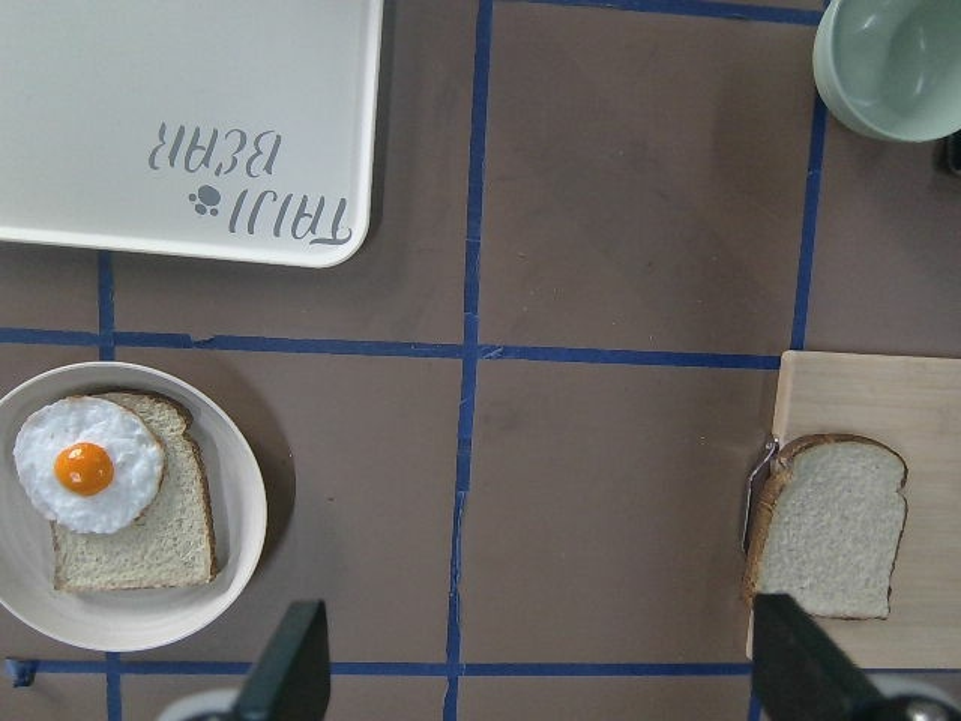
When shrinking the frame from the left edge only, which survives the crop longest, the bread @ (832,509) or the fried egg @ (87,458)?
1) the fried egg
2) the bread
2) the bread
In standard image coordinates, is the x value of the fried egg @ (87,458) less than half the image width?
1) yes
2) no
1) yes
Which half of the picture would contain the bread @ (832,509), right or left, after a flip that keeps the left and right edges where they are?
1) left
2) right
2) right
